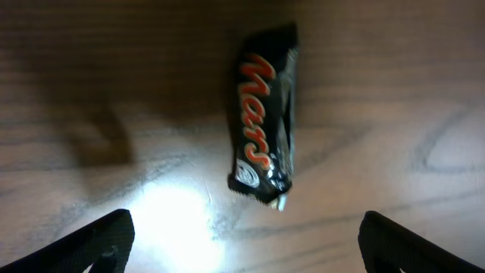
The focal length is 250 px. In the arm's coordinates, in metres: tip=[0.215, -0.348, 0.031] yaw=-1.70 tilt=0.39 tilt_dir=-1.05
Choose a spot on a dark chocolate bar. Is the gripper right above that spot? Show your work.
Dark chocolate bar: at (260, 179)
Spot straight below the gripper: (219, 183)
Offset right in the picture ≈ 0.014 m
Offset up in the picture ≈ 0.010 m
Picture right, in the arm's axes = (cos(yaw), sin(yaw)) = (cos(-1.70), sin(-1.70)) = (-0.129, -0.992)
Picture up, in the arm's axes = (-sin(yaw), cos(yaw)) = (0.992, -0.129)
Move = offset right × picture right + offset up × picture up = 0.014 × (-0.129, -0.992) + 0.010 × (0.992, -0.129) = (0.008, -0.015) m
Target = tip + move = (0.215, -0.348) + (0.008, -0.015) = (0.223, -0.363) m
Length of the move = √(0.008² + (-0.015)²) = 0.017 m
Lined up (within 0.02 m)? 0.017 < 0.02, so yes
